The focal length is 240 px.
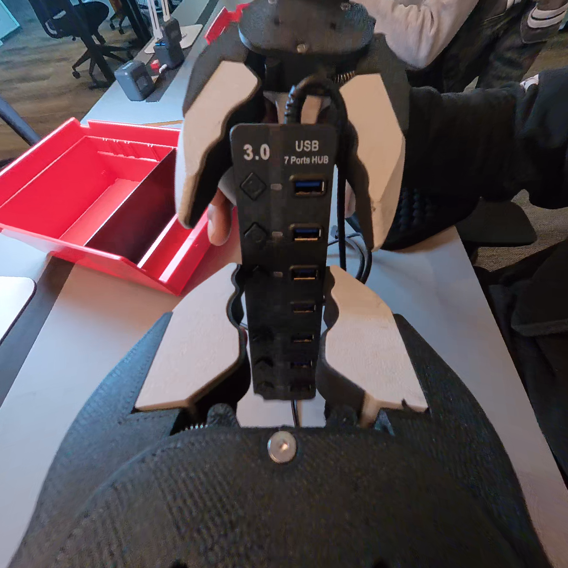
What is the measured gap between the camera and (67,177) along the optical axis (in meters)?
0.39

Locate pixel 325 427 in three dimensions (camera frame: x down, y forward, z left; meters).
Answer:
(0.032, 0.054, -0.009)

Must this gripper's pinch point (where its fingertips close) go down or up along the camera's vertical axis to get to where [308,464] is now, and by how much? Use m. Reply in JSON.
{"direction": "down", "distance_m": 0.045}

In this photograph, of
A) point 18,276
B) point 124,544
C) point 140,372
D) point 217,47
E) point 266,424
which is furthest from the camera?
point 18,276

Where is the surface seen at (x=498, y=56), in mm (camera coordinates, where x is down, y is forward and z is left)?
(-621, 652, -586)

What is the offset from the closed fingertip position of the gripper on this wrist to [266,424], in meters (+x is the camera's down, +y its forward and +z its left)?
(0.149, 0.093, 0.017)

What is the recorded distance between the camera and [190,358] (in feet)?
0.24

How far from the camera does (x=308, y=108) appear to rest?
0.445 feet

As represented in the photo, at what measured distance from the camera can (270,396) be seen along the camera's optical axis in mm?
163

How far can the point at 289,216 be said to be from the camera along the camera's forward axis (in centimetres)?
11.4

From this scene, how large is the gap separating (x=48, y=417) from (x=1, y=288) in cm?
23.4

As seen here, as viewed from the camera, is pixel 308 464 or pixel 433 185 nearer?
pixel 308 464

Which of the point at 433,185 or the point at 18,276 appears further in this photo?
the point at 18,276

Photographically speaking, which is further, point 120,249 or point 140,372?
point 120,249

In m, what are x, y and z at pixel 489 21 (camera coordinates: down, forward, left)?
(-0.659, 0.598, -0.516)

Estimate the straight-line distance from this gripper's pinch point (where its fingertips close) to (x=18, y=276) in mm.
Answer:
469

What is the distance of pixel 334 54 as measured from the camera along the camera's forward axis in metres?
0.12

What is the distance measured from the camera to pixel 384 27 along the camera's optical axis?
0.60 metres

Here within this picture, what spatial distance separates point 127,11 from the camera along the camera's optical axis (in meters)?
2.71

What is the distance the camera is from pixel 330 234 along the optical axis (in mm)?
348

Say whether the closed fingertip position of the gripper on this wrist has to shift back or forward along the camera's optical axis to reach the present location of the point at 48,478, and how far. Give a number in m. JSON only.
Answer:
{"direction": "back", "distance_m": 0.096}

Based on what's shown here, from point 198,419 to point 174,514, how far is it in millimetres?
25

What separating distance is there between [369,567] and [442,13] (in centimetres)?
92.5

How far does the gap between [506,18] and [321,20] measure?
2.832ft

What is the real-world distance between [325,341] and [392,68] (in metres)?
0.14

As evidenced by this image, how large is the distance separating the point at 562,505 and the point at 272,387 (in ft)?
0.83

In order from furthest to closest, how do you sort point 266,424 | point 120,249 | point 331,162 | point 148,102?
point 148,102, point 120,249, point 266,424, point 331,162
